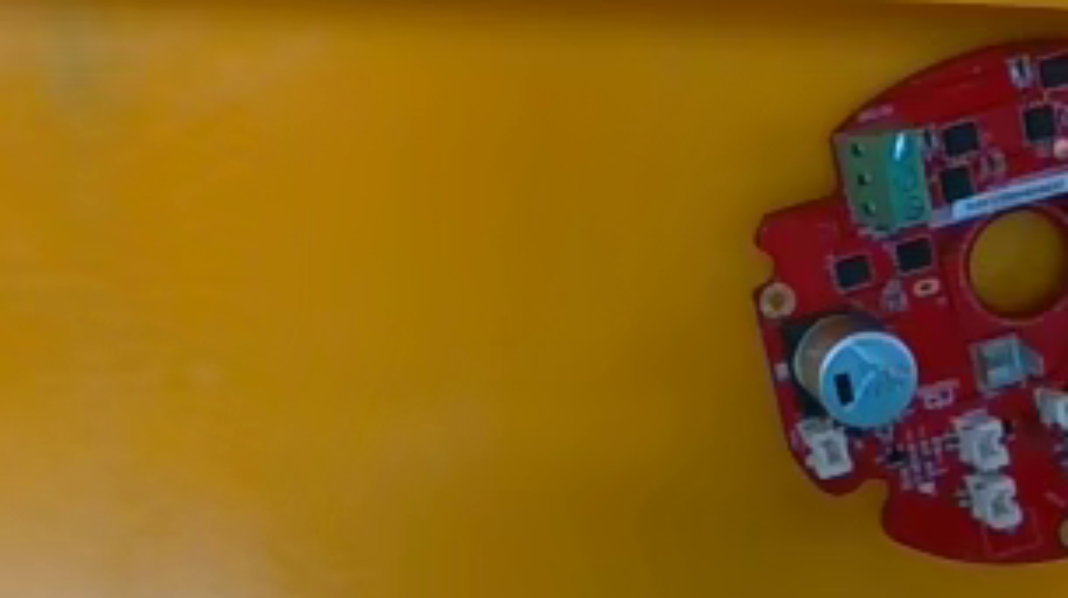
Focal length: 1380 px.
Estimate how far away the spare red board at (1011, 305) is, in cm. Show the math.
Actual span ≈ 9.0 cm
Opposite edges: (1011, 47), (1011, 561)
Span in pixels = 561 - 47 = 514 px
Distance = focal length * actual span / span in pixels = 1380 * 9.0 / 514 = 24.2 cm
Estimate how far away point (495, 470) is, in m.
0.25
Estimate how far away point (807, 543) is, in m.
0.26
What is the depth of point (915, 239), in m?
0.23
